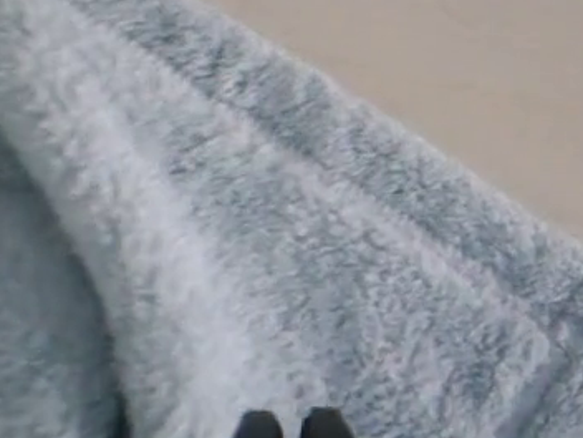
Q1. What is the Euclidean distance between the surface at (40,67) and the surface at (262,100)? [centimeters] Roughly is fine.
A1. 5 centimeters

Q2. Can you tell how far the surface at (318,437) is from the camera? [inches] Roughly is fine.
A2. 4 inches

